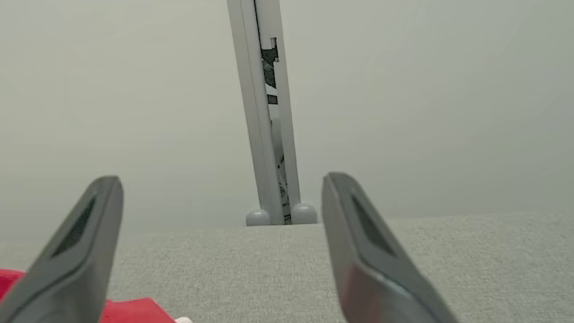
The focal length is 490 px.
how far is the surface at column 197, row 149 from the surface at column 129, row 108 in real life
Round it. Answer in a sentence.
Answer:
In the real scene, the surface at column 129, row 108 and the surface at column 197, row 149 are separated by 12 centimeters, point to point.
Out of the surface at column 548, row 282 and the surface at column 236, row 121, which one is the farther away? Answer in a sentence.
Answer:
Of the pair the surface at column 548, row 282 and the surface at column 236, row 121, the one farther out is the surface at column 236, row 121.
Depth to the surface at column 129, row 108, please. Round it. Answer in a sentence.
Answer:
In camera coordinates, the surface at column 129, row 108 has a depth of 72 centimeters.
Depth estimate for the surface at column 98, row 69, please. Round it. Answer in a sentence.
Answer:
In this image, the depth of the surface at column 98, row 69 is roughly 69 centimeters.
Estimate the distance from the camera to the surface at column 271, row 89. Round it. Answer in a sentence.
Answer:
The surface at column 271, row 89 has a depth from the camera of 72 centimeters.
Does the surface at column 197, row 149 lie beyond 43 centimeters of the camera? Return a boolean.
Answer:
True
